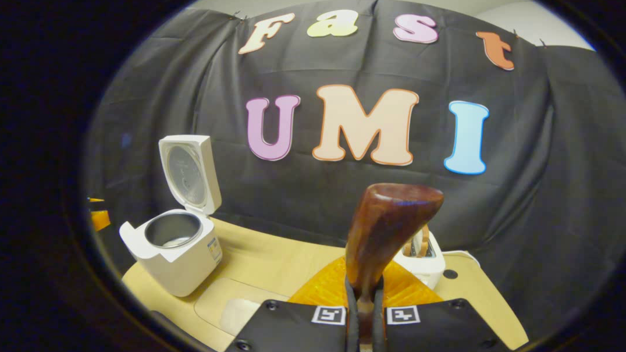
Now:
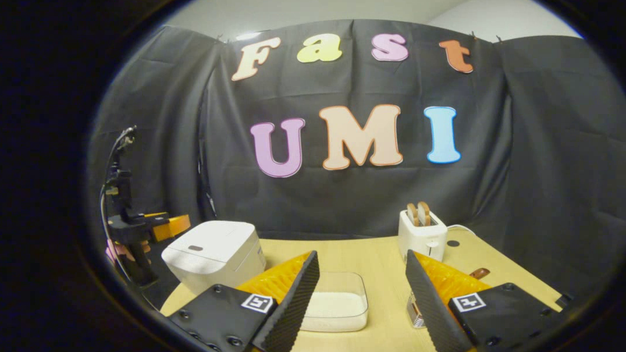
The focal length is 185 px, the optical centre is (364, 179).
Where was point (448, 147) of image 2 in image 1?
[472, 154]
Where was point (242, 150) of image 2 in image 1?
[235, 126]
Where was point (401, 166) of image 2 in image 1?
[409, 169]
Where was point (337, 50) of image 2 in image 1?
[353, 25]
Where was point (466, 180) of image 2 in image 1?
[486, 199]
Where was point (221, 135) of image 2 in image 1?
[216, 109]
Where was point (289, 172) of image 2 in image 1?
[277, 155]
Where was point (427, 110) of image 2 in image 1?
[453, 105]
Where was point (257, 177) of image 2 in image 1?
[245, 156]
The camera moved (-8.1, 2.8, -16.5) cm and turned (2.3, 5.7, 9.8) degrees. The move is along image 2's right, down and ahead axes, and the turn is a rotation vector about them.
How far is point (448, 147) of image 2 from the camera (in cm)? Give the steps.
Same point in image 1: (472, 154)
Lens distortion: too large to triangulate
Estimated depth ≈ 79.2 cm
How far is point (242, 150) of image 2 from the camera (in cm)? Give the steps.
Same point in image 1: (235, 126)
Lens distortion: too large to triangulate
Estimated depth ≈ 75.6 cm
